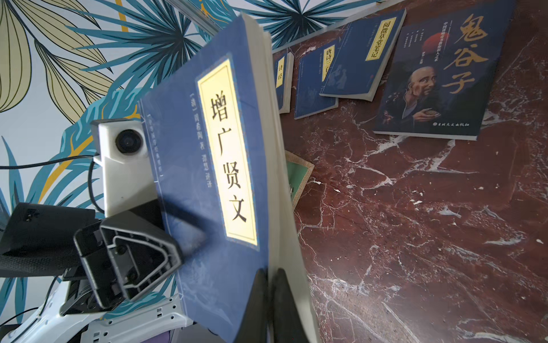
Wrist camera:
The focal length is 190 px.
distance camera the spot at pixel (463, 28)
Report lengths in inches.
Close to 12.6 inches.
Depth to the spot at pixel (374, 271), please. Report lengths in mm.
That's 348 millimeters.
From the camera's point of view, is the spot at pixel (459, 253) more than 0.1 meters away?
Yes.
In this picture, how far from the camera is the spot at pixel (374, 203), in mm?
About 369 millimeters from the camera.
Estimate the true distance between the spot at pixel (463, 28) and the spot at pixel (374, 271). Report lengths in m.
0.413 meters or so.
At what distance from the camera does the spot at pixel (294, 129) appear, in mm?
Somewhere near 552 millimeters.
